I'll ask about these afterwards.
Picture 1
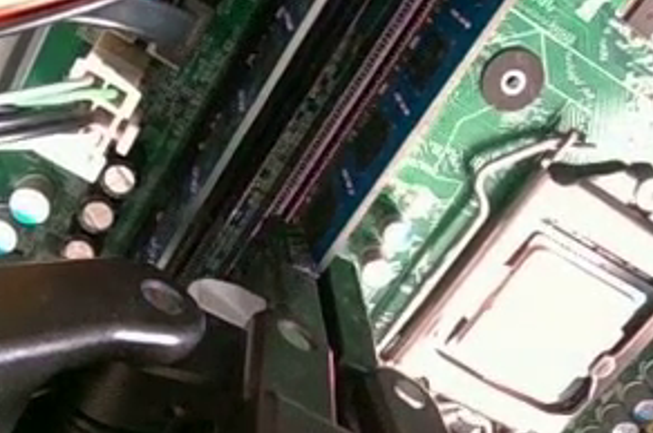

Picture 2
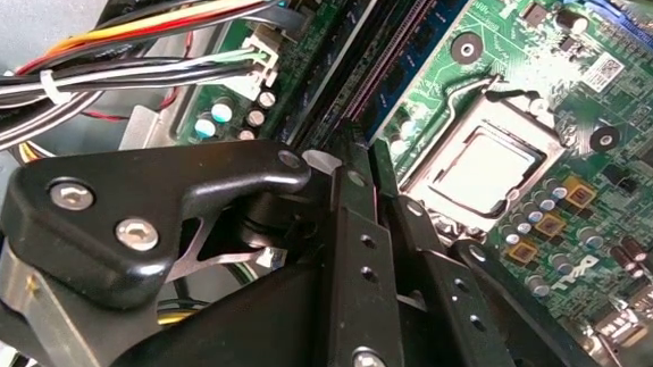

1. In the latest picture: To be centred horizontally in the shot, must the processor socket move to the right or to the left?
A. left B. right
A
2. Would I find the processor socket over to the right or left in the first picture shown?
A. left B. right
B
